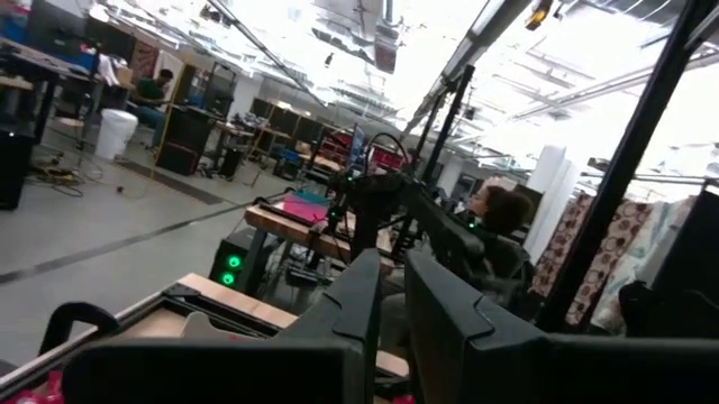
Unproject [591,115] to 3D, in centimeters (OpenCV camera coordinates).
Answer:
(284.9, -111.9, 447.6)

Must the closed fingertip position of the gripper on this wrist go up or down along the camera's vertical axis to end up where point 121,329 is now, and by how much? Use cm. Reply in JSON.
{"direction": "down", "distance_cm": 19.6}

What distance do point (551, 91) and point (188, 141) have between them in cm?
489.3

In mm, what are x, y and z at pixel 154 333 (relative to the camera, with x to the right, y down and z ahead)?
(-376, 234, 655)

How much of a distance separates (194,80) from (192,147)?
39.30 inches

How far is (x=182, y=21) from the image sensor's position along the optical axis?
5.218 metres

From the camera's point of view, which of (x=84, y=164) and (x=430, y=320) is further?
(x=84, y=164)

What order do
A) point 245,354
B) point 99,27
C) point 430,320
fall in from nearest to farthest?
1. point 245,354
2. point 430,320
3. point 99,27

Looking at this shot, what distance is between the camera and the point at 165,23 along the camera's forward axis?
5208mm

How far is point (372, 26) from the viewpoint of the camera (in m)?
4.590

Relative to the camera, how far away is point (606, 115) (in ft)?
14.241

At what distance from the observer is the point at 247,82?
5.638 metres

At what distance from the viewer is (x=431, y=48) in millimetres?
4475

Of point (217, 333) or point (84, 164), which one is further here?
point (84, 164)

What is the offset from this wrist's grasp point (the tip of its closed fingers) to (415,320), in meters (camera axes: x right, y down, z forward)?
(0.004, 0.011, -0.015)

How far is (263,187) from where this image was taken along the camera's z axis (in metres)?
5.895

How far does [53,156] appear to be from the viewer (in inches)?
143.94

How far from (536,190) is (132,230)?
4.522 m

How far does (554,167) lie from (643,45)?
228.7cm

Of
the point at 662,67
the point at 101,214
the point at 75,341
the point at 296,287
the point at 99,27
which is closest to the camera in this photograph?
the point at 75,341

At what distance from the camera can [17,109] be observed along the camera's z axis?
10.202 ft

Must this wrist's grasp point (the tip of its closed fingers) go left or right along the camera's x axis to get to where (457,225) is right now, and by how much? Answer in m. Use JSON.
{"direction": "right", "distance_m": 0.152}

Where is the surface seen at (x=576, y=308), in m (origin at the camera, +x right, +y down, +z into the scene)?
(1.856, 0.889, 3.114)

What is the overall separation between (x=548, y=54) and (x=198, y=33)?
4688mm

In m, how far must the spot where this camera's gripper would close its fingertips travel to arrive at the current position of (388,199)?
0.633

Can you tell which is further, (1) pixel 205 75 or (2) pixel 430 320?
(1) pixel 205 75

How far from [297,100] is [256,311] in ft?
16.909
